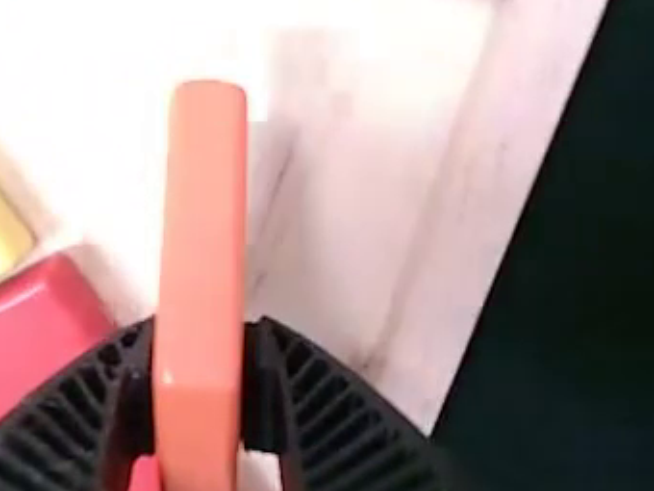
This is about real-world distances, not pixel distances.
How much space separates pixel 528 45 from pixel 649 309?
1.83 inches

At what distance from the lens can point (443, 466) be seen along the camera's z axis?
98mm

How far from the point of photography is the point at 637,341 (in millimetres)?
140

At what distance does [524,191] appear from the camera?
0.127m

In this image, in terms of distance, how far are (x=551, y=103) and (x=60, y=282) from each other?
75mm

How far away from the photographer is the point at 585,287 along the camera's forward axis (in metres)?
0.136

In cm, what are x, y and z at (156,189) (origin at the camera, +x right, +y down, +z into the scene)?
(-2.5, -0.8, 12.7)

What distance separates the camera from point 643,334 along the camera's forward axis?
13.9 cm

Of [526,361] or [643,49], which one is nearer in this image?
[643,49]

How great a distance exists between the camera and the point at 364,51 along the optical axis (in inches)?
4.66

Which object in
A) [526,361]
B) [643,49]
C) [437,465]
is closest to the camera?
[437,465]

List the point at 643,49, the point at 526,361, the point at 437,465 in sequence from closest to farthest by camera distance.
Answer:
the point at 437,465, the point at 643,49, the point at 526,361

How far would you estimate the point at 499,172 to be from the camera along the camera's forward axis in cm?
12.6

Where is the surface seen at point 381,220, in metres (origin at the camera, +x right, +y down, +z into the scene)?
(0.008, -0.004, 0.129)

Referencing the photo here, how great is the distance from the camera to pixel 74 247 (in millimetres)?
131

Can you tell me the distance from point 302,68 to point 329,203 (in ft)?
0.067

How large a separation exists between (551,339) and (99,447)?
74mm

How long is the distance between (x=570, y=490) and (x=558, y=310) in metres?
0.035

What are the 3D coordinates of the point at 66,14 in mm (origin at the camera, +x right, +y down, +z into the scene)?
(-35, -31, 116)

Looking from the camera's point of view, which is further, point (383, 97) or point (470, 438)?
point (470, 438)

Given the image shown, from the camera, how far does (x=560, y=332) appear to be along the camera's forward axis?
0.455ft

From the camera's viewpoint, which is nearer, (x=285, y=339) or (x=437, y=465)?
(x=437, y=465)
